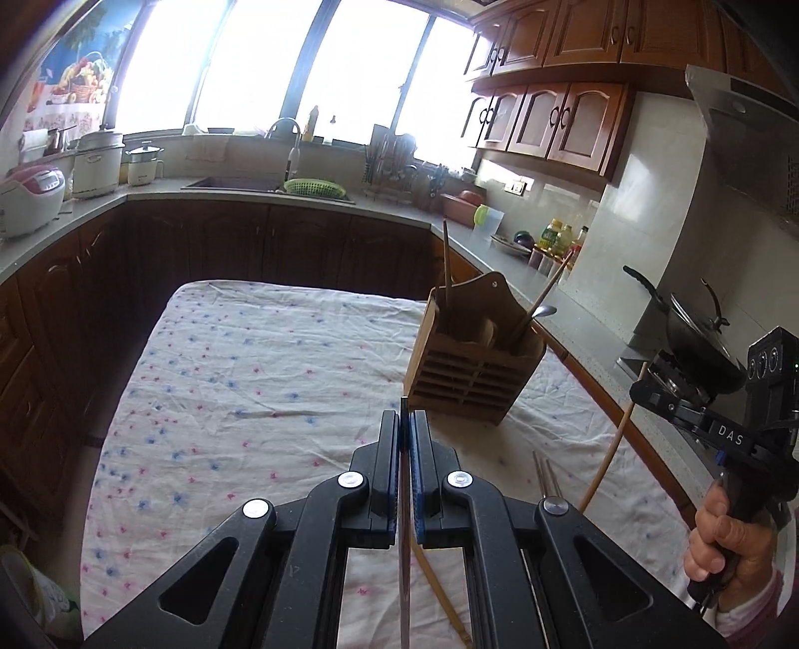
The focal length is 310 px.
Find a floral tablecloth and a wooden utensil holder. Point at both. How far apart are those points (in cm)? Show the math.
Floral tablecloth: pixel (250, 380), depth ~ 35.9 cm
Wooden utensil holder: pixel (472, 370), depth ~ 37.1 cm
Gap in the image plane ~ 27.9 cm
Depth gap = 37.1 - 35.9 = 1.2 cm
Total distance = sqrt(gap in the image plane**2 + depth gap**2) = sqrt(27.9**2 + 1.2**2) = 27.9 cm
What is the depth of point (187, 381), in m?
0.318
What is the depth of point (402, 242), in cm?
134.1
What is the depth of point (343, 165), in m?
1.458
